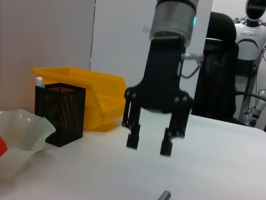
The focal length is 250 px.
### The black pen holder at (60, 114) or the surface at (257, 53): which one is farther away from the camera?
surface at (257, 53)

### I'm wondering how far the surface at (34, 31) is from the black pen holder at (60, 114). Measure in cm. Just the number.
29.8

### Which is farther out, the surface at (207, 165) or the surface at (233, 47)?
surface at (233, 47)

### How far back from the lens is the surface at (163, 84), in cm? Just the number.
31.9

